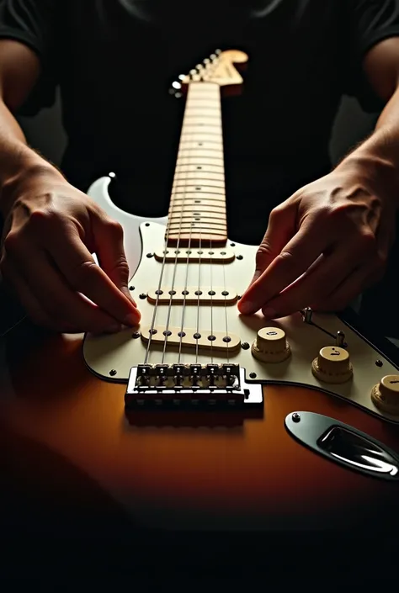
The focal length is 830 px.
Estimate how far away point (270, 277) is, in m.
0.660
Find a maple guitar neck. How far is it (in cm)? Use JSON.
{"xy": [199, 172], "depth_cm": 88.4}
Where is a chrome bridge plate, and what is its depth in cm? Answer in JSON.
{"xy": [190, 387], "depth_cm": 59.3}
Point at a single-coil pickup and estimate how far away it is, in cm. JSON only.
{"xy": [191, 338], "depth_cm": 64.5}
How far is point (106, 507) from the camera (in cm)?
52.4
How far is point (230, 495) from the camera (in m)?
0.529
